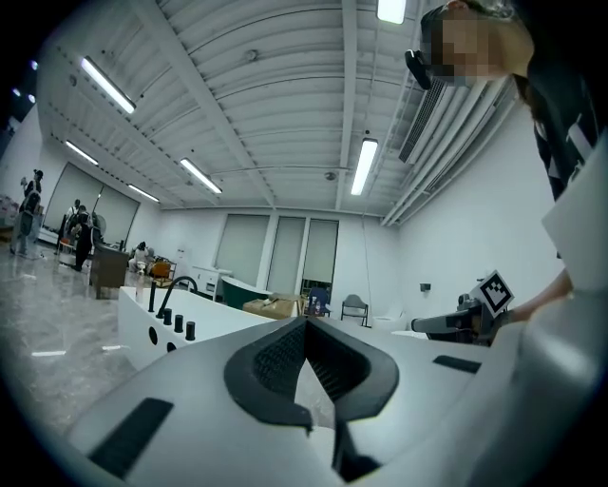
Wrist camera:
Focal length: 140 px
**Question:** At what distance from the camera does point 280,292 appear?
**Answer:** The image puts point 280,292 at a depth of 11.8 feet.

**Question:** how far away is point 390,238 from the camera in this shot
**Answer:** In this image, the depth of point 390,238 is roughly 11.3 feet.

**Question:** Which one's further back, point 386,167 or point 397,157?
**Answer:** Between point 386,167 and point 397,157, the greater distance from the camera belongs to point 386,167.

